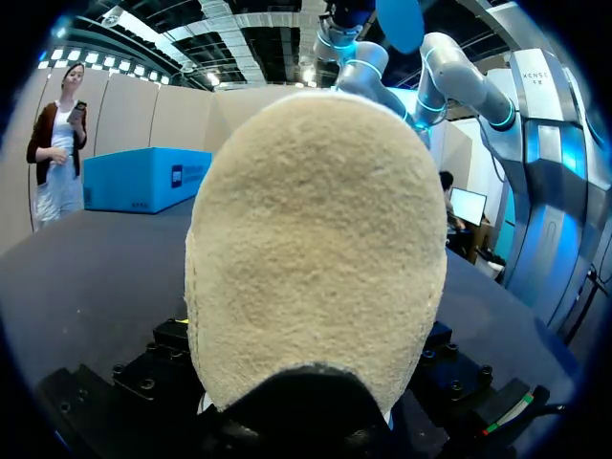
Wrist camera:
From the viewpoint of this photo, the spot at <382, 213> is 1.8 inches away.
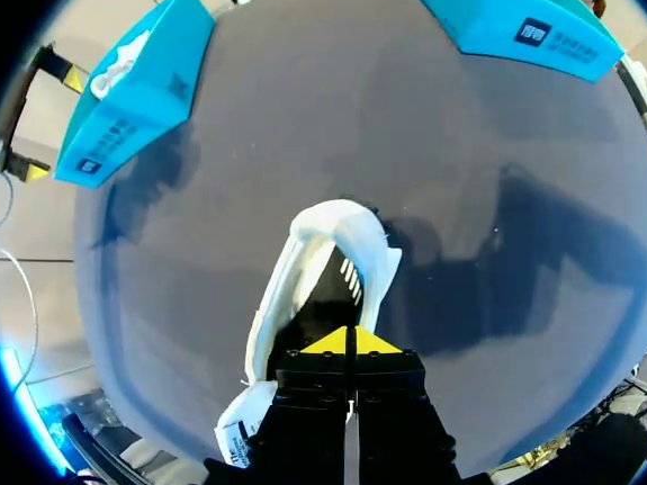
From the viewpoint of this photo, the spot at <457, 343> is 7.9 inches away.
